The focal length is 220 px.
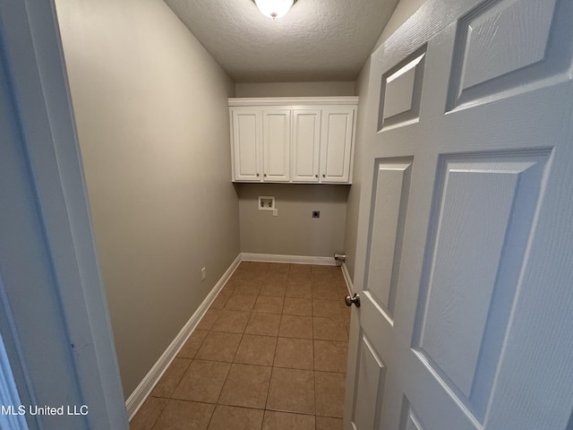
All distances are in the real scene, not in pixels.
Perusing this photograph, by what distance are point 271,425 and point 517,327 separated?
1.46 m

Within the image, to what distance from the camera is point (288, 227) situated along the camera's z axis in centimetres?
338

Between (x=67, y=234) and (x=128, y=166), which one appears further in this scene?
(x=128, y=166)

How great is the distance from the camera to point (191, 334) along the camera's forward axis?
1948 millimetres

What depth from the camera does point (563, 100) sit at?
31 centimetres

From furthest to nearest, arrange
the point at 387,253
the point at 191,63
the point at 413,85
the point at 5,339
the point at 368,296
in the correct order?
the point at 191,63
the point at 368,296
the point at 387,253
the point at 413,85
the point at 5,339

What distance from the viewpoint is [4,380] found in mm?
304

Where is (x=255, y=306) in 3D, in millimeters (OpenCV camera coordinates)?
(-338, 1005, 2367)

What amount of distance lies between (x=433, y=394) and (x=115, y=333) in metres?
1.46

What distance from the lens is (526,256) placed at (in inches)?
14.2

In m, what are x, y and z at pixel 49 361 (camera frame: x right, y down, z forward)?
(-0.39, 0.24, 0.36)

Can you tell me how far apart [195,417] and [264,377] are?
470 mm

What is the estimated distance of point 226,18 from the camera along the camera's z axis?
1667 mm

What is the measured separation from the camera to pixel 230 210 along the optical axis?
9.87 ft

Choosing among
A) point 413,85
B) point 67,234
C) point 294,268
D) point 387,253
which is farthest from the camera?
point 294,268

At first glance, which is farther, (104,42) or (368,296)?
(104,42)

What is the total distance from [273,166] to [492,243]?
2.66 metres

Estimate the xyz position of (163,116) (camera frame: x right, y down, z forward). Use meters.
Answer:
(-0.87, -0.70, 1.53)

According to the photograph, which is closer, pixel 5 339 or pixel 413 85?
pixel 5 339

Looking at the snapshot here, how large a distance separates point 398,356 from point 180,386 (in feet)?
5.04

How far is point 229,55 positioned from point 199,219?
5.64 feet

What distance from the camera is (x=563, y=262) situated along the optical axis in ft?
1.03

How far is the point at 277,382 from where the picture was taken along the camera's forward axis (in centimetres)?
152
